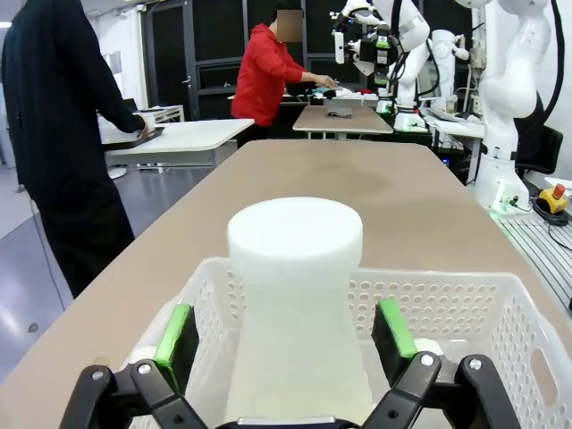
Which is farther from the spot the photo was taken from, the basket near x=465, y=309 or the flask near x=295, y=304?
The basket

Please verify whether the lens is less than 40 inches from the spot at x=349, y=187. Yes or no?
Yes

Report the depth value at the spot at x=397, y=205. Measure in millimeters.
554 millimeters

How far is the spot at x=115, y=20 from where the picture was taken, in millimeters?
4272 millimeters

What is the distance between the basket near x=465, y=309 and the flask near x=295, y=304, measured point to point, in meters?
0.222 meters

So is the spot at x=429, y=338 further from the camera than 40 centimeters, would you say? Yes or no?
No

